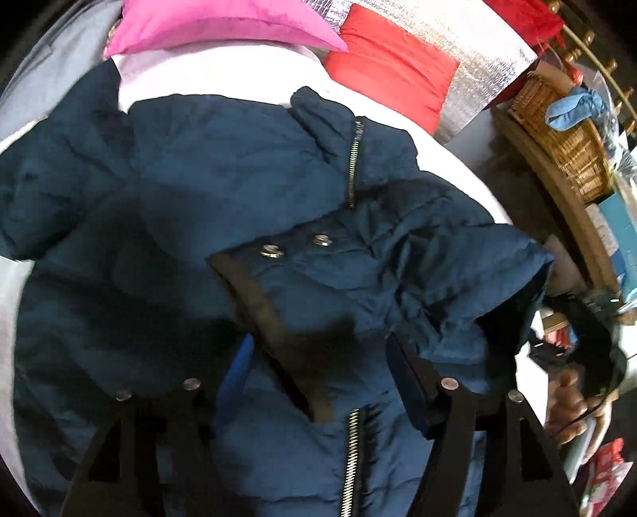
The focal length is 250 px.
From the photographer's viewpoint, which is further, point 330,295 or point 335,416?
point 330,295

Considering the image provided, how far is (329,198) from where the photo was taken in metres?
0.197

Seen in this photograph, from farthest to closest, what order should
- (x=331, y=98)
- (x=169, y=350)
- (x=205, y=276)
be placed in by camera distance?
(x=331, y=98) > (x=205, y=276) > (x=169, y=350)

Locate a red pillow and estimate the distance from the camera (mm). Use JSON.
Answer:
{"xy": [393, 71], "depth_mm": 466}

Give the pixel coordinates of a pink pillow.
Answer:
[223, 24]

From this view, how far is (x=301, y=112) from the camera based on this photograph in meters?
0.210

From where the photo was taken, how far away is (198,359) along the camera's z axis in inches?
4.34

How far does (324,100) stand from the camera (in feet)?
0.690

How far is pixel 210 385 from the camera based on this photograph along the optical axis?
0.228 feet

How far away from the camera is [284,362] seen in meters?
0.122

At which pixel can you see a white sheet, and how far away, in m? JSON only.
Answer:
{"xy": [207, 75], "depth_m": 0.241}

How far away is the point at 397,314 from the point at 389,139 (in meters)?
0.191

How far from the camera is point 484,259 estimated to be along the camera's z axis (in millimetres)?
144

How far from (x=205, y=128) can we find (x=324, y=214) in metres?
0.129

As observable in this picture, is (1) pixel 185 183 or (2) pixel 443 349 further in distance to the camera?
(2) pixel 443 349

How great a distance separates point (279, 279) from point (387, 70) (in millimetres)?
654

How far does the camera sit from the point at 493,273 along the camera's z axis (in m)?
0.143

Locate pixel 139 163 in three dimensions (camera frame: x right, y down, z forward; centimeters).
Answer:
(-13.1, -8.0, 13.0)

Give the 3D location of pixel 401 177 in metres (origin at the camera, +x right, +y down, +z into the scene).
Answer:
(0.090, -0.102, 0.239)

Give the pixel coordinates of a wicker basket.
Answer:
[565,135]

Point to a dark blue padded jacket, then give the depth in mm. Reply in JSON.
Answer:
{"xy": [238, 167], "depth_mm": 167}

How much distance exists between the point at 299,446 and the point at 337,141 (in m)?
0.247
